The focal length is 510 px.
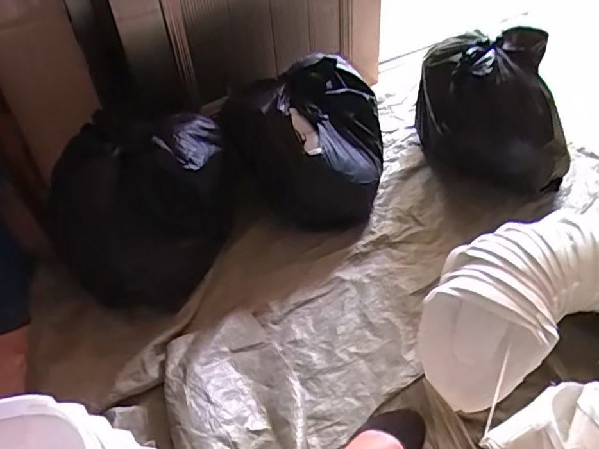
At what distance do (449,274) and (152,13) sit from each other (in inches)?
31.79

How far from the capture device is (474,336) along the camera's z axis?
0.883m

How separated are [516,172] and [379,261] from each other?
36.7cm

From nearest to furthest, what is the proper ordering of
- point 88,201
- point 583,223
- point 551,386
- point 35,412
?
point 35,412
point 551,386
point 583,223
point 88,201

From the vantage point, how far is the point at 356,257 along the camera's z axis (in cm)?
111.6

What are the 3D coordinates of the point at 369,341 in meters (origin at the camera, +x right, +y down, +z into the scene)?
(0.130, 0.218, 0.958)

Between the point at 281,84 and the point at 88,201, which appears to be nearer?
the point at 88,201

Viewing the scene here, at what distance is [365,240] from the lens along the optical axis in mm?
1144

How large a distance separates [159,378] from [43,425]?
0.430m

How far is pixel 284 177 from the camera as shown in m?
1.084

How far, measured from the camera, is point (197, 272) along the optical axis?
43.30 inches

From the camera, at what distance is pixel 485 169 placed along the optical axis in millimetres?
1169

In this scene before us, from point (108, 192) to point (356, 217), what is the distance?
529mm

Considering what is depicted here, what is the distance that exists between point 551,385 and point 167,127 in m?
0.781

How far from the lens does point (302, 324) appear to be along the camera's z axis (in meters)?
0.992

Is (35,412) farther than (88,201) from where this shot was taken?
No

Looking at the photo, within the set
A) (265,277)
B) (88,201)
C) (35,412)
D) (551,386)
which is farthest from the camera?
(265,277)

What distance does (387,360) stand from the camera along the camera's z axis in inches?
36.29

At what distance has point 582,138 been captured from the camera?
1406 mm

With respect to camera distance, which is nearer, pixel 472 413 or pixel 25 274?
pixel 472 413

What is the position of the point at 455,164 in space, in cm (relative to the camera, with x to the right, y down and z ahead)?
(36.0, -13.9, 119.0)

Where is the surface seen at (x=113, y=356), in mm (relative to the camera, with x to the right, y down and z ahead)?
(-349, 249, 966)

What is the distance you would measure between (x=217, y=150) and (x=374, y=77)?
86.0 centimetres
